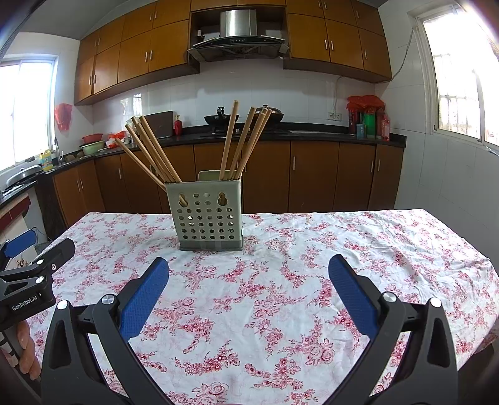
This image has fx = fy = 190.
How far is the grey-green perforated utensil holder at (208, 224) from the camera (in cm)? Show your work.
True span ≈ 15.0 cm
Edges: (202, 171), (205, 250)
Span in the image = √((205 − 202)² + (250 − 171)²) = 79 px
Distance from the camera = focal length × true span / span in the image = 190 × 15.0 / 79 = 36.1 cm
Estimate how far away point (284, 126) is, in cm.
181.3
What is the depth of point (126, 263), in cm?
30.4
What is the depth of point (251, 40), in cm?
114.8
